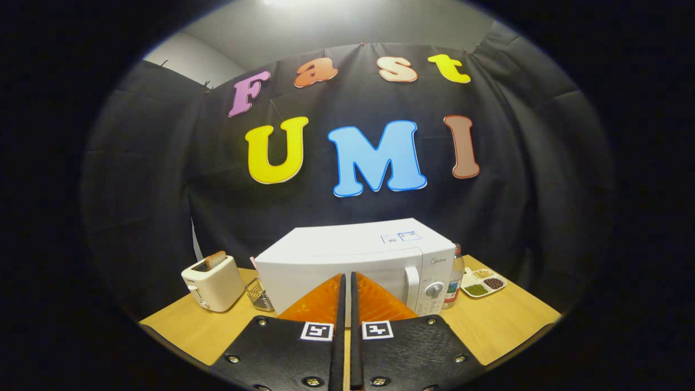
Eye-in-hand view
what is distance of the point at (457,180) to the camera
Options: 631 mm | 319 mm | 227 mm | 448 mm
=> 631 mm
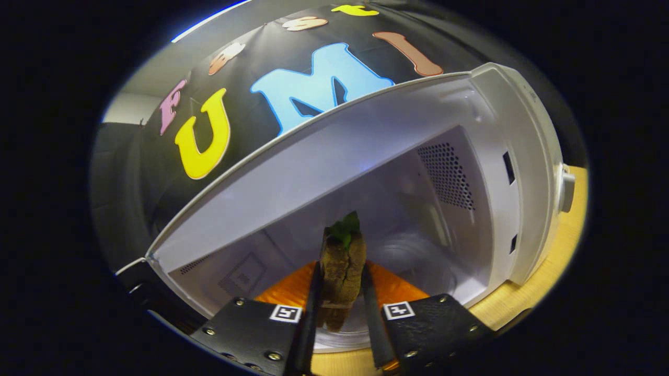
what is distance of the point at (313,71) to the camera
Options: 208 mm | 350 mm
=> 350 mm
